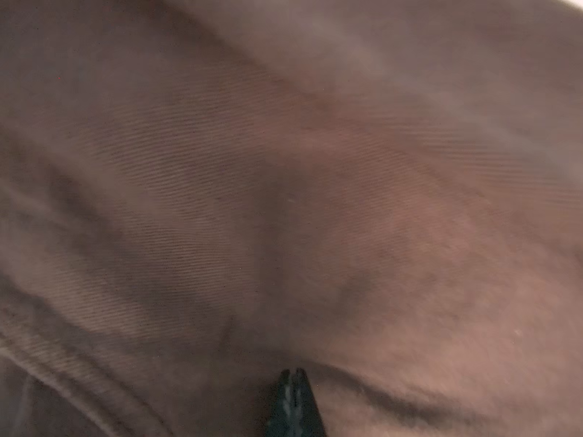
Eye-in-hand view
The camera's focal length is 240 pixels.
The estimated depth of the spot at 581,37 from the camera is 9.6 cm.
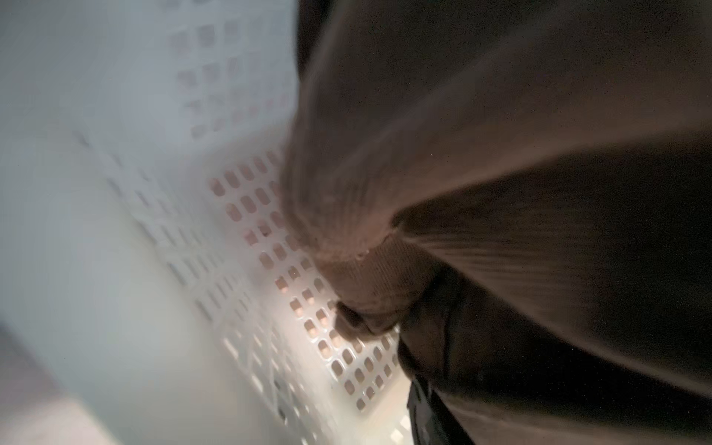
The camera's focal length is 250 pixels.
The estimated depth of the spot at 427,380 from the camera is 9.1 cm.
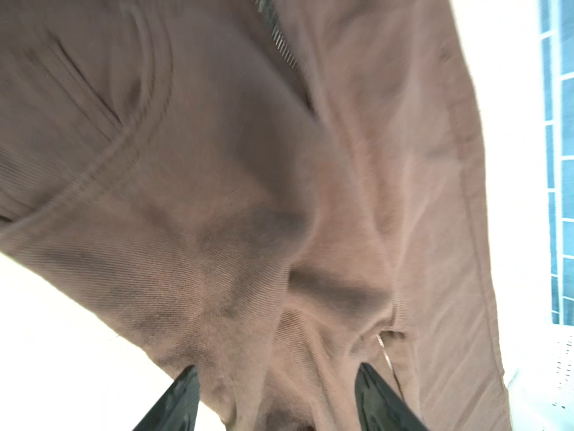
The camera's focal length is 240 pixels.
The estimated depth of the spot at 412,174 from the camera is 24.8 cm.
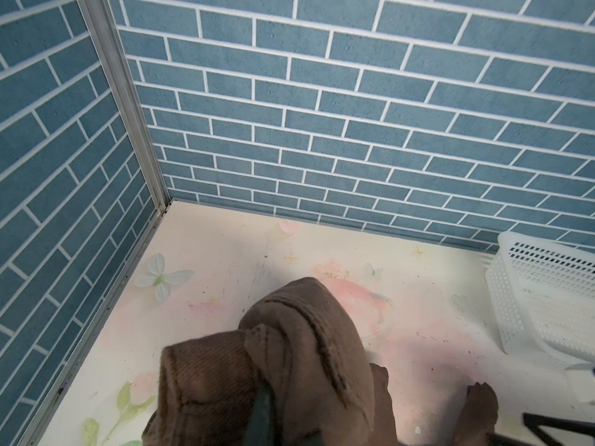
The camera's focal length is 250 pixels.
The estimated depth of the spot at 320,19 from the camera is 40.2 cm.
